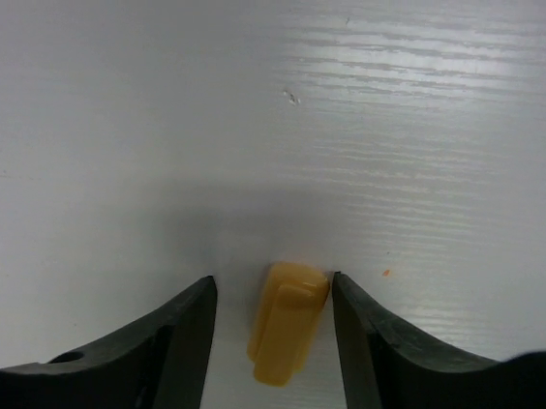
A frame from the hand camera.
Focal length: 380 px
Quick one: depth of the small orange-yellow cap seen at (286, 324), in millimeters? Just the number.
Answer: 146
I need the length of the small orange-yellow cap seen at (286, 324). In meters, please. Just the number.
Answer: 0.050
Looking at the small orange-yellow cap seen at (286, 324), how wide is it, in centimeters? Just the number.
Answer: 2.4
